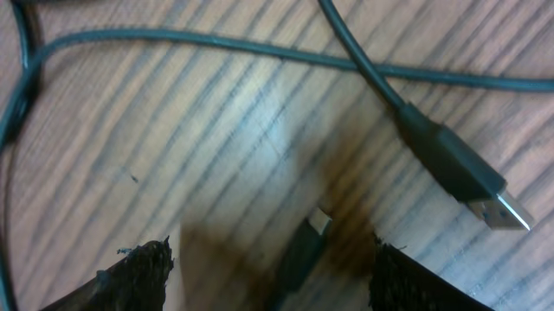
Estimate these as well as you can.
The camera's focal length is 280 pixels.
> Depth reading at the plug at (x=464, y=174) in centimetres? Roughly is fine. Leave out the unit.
8
